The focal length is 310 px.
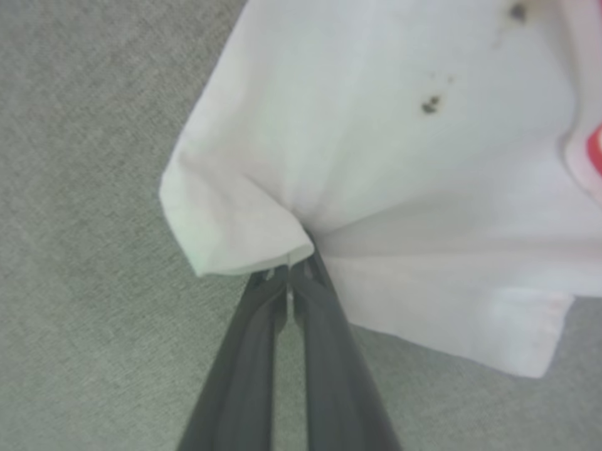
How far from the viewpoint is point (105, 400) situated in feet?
0.459

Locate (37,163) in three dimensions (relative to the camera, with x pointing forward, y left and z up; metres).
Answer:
(0.110, 0.097, 0.023)

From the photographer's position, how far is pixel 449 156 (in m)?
0.090

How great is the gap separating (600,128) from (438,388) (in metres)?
0.097

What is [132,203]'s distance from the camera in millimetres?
110

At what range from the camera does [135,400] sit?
139 mm

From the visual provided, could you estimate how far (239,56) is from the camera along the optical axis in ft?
0.287

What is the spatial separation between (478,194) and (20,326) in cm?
19.1

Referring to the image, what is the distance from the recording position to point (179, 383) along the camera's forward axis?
0.431ft

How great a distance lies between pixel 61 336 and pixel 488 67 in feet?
0.618

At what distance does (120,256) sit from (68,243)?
0.074ft

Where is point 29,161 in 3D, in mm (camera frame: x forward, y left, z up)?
(110, 100, 23)

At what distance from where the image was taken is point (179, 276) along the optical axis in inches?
4.53

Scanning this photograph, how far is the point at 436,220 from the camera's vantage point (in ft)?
0.315

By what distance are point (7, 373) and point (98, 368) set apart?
0.167 feet

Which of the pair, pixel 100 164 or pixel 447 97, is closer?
pixel 447 97

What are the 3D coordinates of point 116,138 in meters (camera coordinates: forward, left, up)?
(0.104, 0.063, 0.030)

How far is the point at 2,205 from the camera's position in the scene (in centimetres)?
11.7

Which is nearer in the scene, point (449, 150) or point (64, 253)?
point (449, 150)

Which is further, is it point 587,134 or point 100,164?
point 100,164

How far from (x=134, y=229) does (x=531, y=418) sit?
0.525ft
